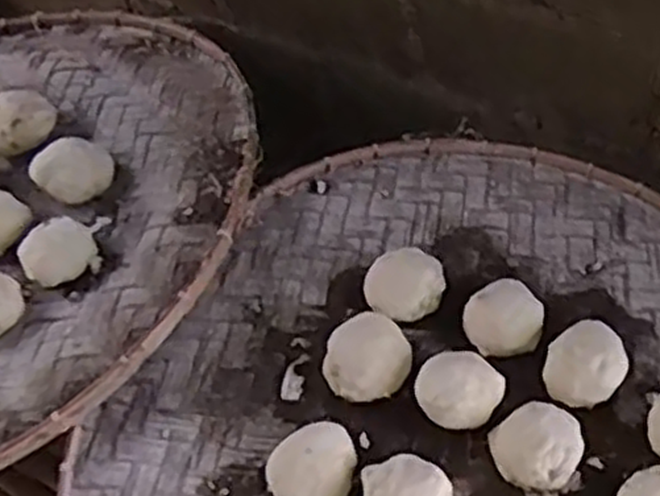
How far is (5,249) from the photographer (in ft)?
3.192

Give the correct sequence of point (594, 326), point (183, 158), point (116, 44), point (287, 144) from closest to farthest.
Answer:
1. point (594, 326)
2. point (183, 158)
3. point (116, 44)
4. point (287, 144)

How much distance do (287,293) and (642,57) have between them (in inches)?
17.81

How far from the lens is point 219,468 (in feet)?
2.635

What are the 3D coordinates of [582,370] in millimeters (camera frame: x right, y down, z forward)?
(234, 113, 759)

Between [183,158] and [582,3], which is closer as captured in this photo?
[582,3]

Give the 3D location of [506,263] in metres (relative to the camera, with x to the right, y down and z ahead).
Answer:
(0.191, 0.017, 0.895)

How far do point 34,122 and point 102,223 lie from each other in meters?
0.168

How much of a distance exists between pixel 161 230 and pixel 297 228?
14.4 centimetres

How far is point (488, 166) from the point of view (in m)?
0.980

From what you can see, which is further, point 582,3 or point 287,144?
point 287,144

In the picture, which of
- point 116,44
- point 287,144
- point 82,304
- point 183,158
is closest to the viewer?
point 82,304

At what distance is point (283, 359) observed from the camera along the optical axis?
2.818ft

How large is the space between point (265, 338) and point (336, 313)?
0.075 meters

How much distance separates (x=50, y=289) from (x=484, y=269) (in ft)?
1.485

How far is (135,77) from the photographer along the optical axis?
43.64 inches

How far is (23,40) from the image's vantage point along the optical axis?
1.209m

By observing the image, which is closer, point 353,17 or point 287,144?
point 353,17

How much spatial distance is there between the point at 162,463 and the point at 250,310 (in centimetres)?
17.1

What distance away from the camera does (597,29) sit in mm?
861

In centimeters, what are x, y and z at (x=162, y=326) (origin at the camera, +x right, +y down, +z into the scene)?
(-15.7, 7.5, 84.7)

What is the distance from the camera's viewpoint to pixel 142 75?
1110 millimetres

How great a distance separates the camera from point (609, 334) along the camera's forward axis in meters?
0.787
